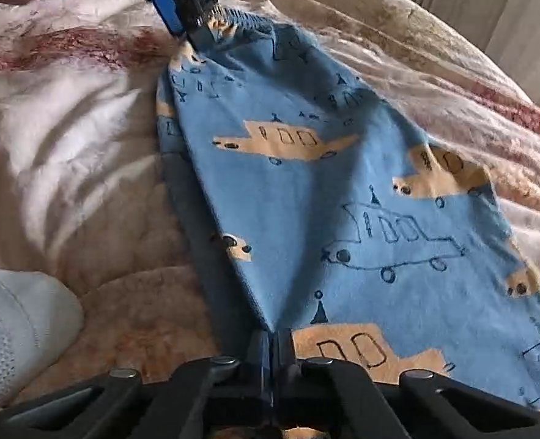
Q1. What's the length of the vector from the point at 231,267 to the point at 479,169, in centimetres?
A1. They're about 21.5 centimetres apart.

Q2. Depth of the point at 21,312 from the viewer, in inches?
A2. That's 6.9 inches.

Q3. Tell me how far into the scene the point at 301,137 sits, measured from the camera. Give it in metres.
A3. Roughly 0.302 metres from the viewpoint.

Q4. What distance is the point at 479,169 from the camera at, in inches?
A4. Around 12.2 inches.

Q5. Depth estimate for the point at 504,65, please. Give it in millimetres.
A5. It's about 1729 millimetres away.

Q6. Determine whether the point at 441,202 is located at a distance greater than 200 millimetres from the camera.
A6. Yes

